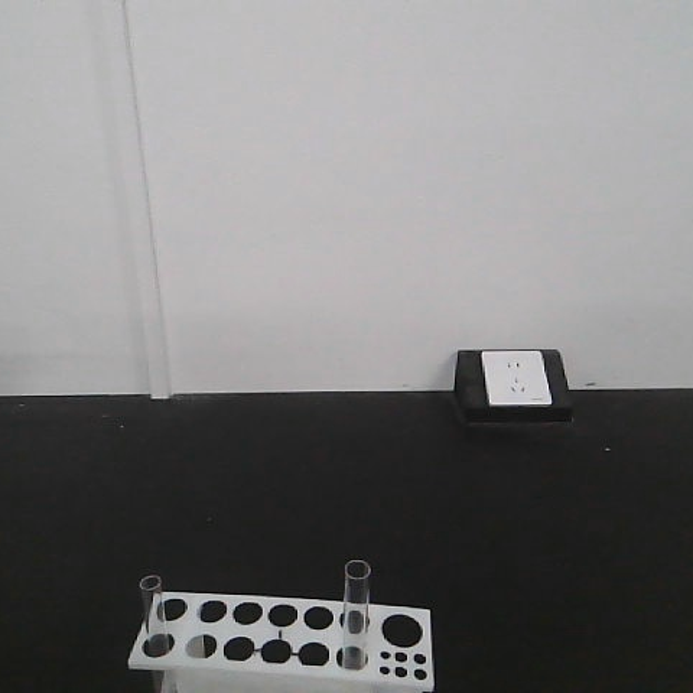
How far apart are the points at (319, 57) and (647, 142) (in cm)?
43.5
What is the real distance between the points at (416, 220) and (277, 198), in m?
0.187
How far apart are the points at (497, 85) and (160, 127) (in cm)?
42.3
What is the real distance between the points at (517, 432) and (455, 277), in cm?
22.8
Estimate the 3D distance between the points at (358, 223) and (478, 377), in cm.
27.0
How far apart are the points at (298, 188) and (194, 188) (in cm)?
13.5
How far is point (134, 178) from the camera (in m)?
0.909
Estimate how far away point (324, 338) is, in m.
1.021
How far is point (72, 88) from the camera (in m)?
0.880
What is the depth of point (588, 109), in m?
0.901
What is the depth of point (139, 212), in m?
0.924
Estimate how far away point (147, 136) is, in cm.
90.0
